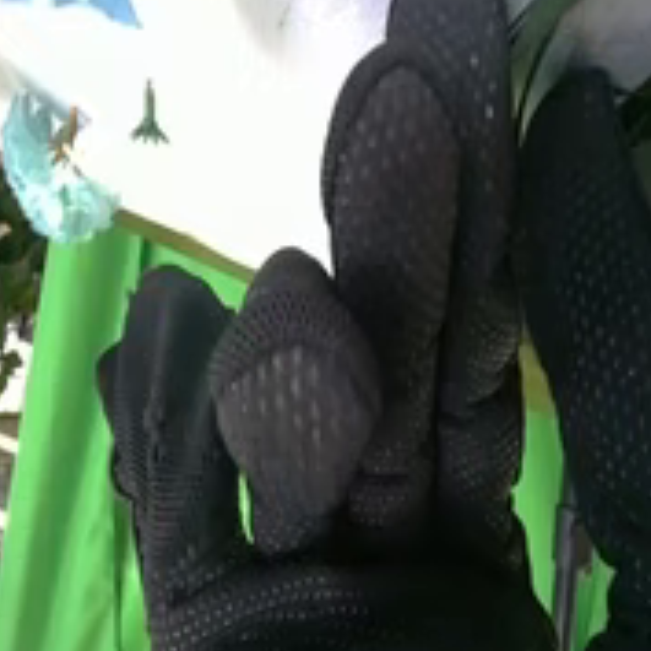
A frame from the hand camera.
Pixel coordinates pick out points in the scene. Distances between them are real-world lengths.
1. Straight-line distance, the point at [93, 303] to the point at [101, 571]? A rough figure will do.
Around 41 cm, point to point.
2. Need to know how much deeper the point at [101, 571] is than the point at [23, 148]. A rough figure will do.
My estimate is 96 cm.
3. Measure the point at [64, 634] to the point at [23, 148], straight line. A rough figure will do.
It comes to 121 cm.
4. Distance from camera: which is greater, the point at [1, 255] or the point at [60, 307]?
the point at [1, 255]
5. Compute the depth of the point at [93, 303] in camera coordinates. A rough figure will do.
Roughly 119 cm from the viewpoint.
